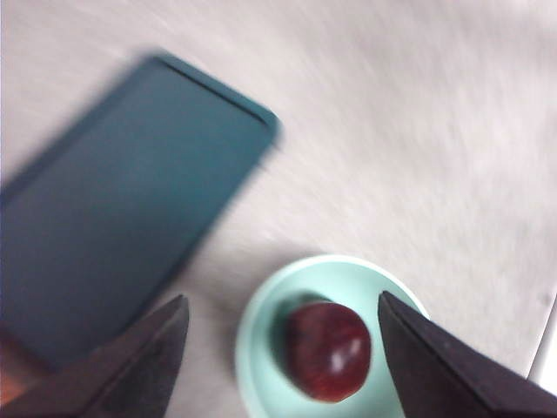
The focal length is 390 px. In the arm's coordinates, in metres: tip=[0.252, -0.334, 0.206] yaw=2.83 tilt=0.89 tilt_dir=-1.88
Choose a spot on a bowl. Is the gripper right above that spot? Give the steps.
Bowl: pixel (258, 348)
Where the gripper would land: (287, 374)
Offset right in the image ~ -0.020 m
Offset up in the image ~ 0.019 m
Image right, in the arm's axes = (cos(yaw), sin(yaw)) = (cos(2.83), sin(2.83)) = (-0.952, 0.307)
Image up, in the arm's axes = (-sin(yaw), cos(yaw)) = (-0.307, -0.952)
Move = offset right * image right + offset up * image up = -0.020 * (-0.952, 0.307) + 0.019 * (-0.307, -0.952) = (0.013, -0.024) m
New position = tip + move = (0.252, -0.334) + (0.013, -0.024) = (0.265, -0.358) m
Length of the move = sqrt(0.013**2 + (-0.024)**2) = 0.027 m
Lined up (within 0.02 m)? 0.027 >= 0.02, so no
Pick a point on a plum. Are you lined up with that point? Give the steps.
Plum: pixel (330, 350)
Where the gripper would land: (287, 374)
Offset right in the image ~ 0.024 m
Offset up in the image ~ 0.009 m
Image right, in the arm's axes = (cos(yaw), sin(yaw)) = (cos(2.83), sin(2.83)) = (-0.952, 0.307)
Image up, in the arm's axes = (-sin(yaw), cos(yaw)) = (-0.307, -0.952)
Move = offset right * image right + offset up * image up = 0.024 * (-0.952, 0.307) + 0.009 * (-0.307, -0.952) = (-0.026, -0.001) m
New position = tip + move = (0.252, -0.334) + (-0.026, -0.001) = (0.226, -0.335) m
Length of the move = sqrt((-0.026)**2 + (-0.001)**2) = 0.026 m
Lined up (within 0.02 m)? 0.026 >= 0.02, so no
